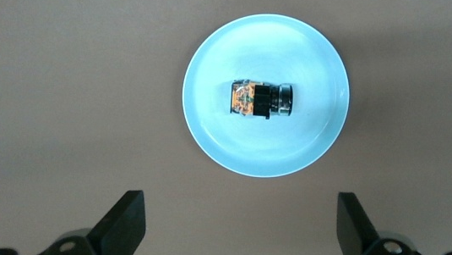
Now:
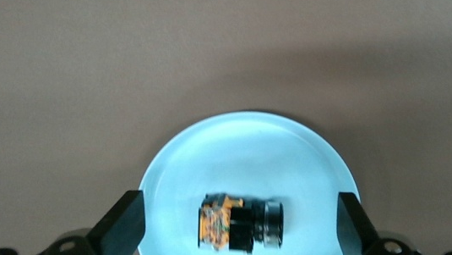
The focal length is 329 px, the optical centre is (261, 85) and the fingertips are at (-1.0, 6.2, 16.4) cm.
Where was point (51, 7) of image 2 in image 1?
out of view
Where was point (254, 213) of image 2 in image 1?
[272, 90]
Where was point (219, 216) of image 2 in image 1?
[246, 90]
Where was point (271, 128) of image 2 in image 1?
[285, 29]
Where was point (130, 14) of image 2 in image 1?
out of view
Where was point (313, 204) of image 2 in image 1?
[313, 90]
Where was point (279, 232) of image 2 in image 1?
[289, 104]
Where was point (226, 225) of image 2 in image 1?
[251, 97]
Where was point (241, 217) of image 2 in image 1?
[262, 91]
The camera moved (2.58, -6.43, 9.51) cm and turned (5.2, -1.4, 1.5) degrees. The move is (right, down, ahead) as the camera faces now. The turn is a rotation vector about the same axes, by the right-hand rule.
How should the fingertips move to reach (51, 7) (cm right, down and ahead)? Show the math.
Same point in image 1: out of view, so can't triangulate
Estimated depth ≈ 26.7 cm
Right of the camera ≈ -17.2 cm
Down from the camera ≈ -6.4 cm
Offset = (right, down, depth) − fingertips = (-17.2, -6.4, 26.7) − (-1.0, 6.2, 16.4) = (-16.2, -12.6, 10.3) cm
Is that point where the fingertips would close? no
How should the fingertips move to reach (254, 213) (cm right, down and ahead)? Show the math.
Same point in image 1: (272, 90)
Lens distortion: small
Corrected for the turn = (272, 90) rotated by (-5.2, 1.4, -1.5) degrees = (281, 120)
Parallax in y = 120 − 213 = -93 px
Pixels from centre = 120 − 85 = 35 px
Depth = (focal length × move down − pixels from centre × move ahead) ÷ parallax = (329 × (-6.43) − 35 × 9.51) ÷ (-93) = (-2115.47 − 332.85) ÷ (-93) = -2448.32 ÷ (-93) = 26.3 cm
Right of the camera = (x − centre x) × depth ÷ focal length = (254 − 261) × 26.3 ÷ 329 = -0.6 cm
Down from the camera = (y − centre y) × depth ÷ focal length = (213 − 85) × 26.3 ÷ 329 = 10.2 cm
Offset = (right, down, depth) − fingertips = (-0.6, 10.2, 26.3) − (-1.0, 6.2, 16.4) = (0.4, 4.0, 9.9) cm
Is that point where the fingertips would close? no
